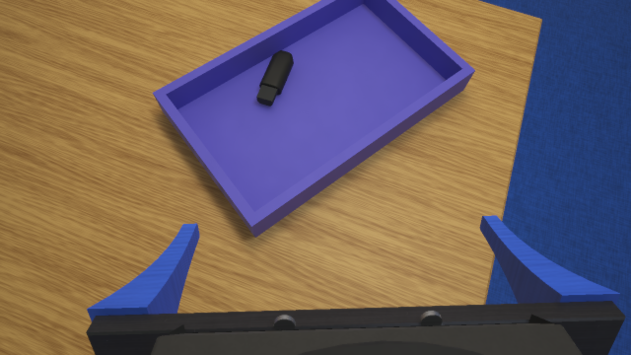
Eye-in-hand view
Query: So how far away from us is point (606, 91) in this picture? Roughly is fine.
Result: 113 cm
Query: The plug at (275, 77) to point (535, 133), how far? Roughly is fine.
Result: 95 cm
Query: Looking at this photo, what's the depth of point (359, 151)? Roughly is fine.
Result: 30 cm
